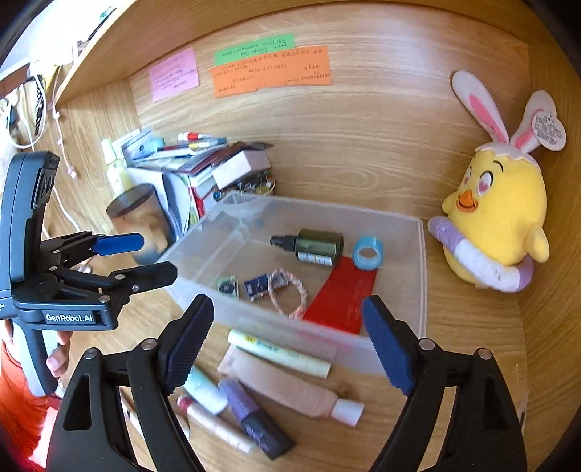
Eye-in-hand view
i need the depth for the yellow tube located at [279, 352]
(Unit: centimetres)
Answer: 19.4
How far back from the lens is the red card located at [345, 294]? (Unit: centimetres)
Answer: 23.2
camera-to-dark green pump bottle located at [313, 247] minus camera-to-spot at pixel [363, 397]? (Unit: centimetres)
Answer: 10.8
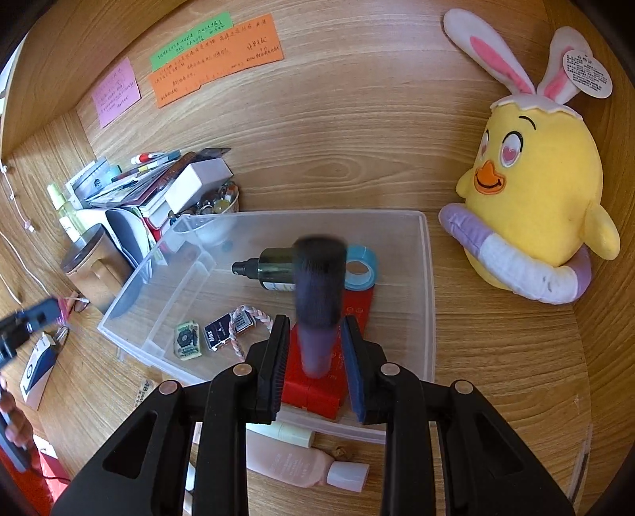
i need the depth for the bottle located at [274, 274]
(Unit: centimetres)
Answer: 22.1
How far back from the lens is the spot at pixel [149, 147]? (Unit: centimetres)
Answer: 31.8
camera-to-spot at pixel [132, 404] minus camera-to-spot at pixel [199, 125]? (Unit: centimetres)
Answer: -10.3
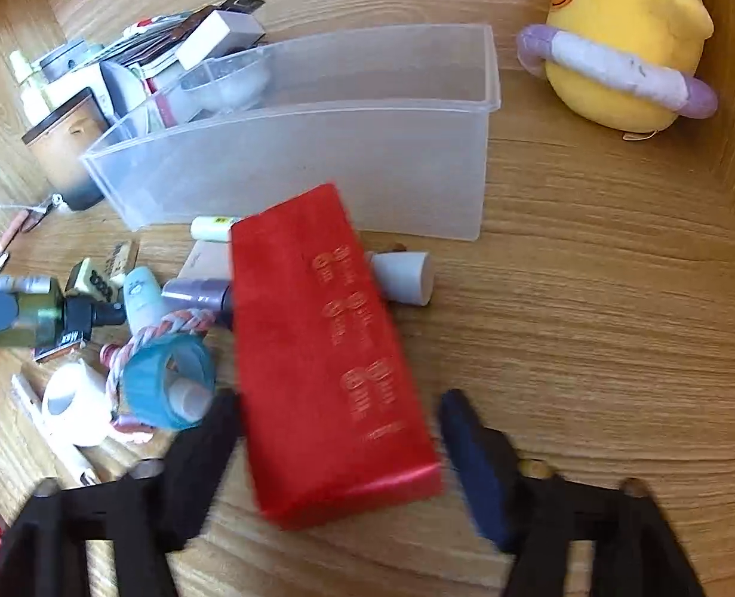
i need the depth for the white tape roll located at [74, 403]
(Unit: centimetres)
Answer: 12.3
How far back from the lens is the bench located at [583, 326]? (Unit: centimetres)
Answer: 13.7
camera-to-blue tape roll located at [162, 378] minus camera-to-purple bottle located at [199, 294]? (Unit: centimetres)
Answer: -4.2
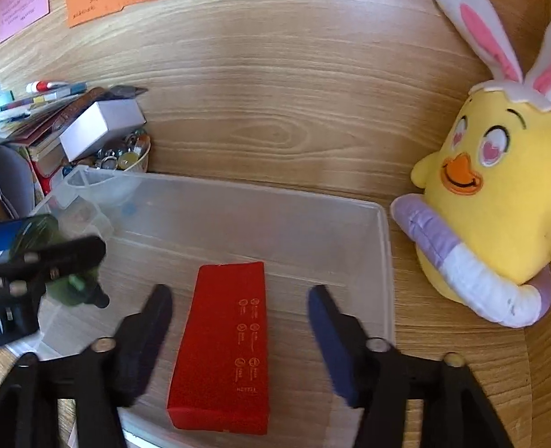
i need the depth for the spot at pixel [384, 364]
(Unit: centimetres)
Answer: 6.6
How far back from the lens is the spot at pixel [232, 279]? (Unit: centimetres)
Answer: 20.7
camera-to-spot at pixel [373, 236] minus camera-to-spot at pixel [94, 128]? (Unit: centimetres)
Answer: -4.1
